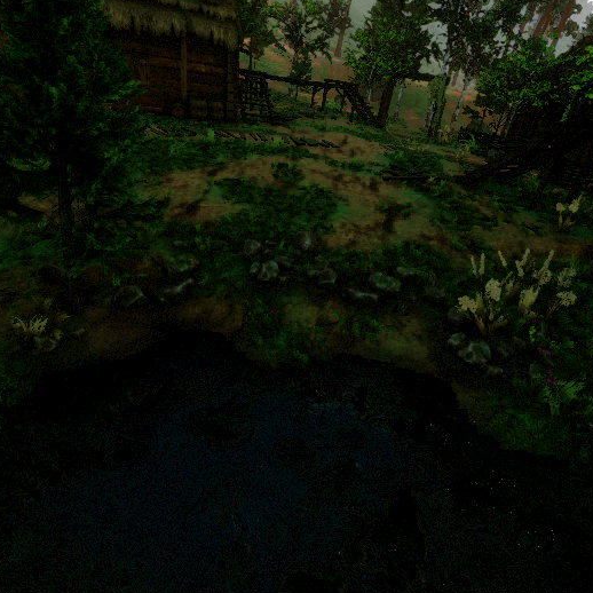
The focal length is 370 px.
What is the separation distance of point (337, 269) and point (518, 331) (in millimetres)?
2918

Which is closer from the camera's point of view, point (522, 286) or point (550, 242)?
point (522, 286)

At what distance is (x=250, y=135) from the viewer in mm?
14294

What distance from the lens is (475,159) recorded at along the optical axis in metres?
16.7

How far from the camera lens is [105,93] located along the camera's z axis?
12.0ft

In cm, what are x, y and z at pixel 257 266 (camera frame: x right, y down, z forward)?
(-63, -50, 596)

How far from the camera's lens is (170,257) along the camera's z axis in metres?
6.04

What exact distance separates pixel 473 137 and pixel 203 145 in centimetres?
1651

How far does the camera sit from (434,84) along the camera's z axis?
76.2 feet

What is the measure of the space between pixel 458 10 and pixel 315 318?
33.4 meters

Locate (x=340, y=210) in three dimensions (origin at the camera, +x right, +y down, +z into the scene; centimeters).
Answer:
(105, -205, 854)

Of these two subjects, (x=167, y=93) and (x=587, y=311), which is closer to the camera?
(x=587, y=311)

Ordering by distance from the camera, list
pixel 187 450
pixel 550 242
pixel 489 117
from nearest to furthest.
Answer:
pixel 187 450, pixel 550 242, pixel 489 117

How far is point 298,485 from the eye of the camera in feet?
13.3

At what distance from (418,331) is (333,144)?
438 inches

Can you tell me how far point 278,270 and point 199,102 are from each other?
12.3m

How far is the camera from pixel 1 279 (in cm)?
501

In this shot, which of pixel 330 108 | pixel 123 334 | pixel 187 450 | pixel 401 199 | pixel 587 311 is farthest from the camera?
pixel 330 108

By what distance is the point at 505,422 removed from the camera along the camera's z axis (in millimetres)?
4434

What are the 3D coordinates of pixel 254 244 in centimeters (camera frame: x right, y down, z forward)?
(-70, -90, 627)

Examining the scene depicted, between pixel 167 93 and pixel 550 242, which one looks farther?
pixel 167 93

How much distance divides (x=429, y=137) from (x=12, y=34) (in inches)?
922

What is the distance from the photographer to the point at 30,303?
4.66m
